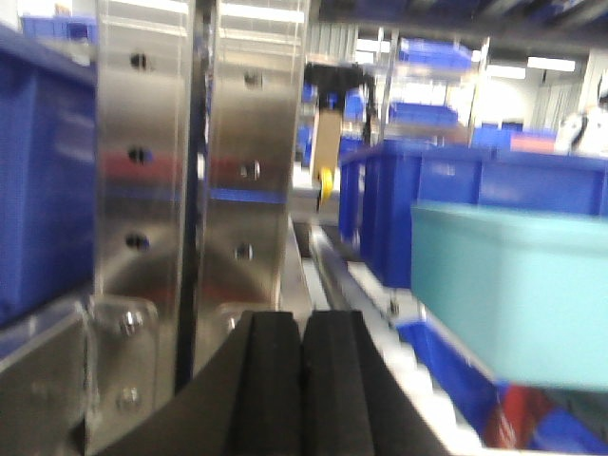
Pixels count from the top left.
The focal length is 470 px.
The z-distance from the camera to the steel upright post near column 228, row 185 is 26.7 centimeters.
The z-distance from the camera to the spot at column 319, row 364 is 9.1 centimeters.
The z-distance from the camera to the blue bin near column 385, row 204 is 55.5 centimeters.
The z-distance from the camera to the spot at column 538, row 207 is 54.1 centimeters.
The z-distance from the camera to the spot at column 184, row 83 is 24.9 centimeters.
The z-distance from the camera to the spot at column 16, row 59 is 24.2 centimeters.
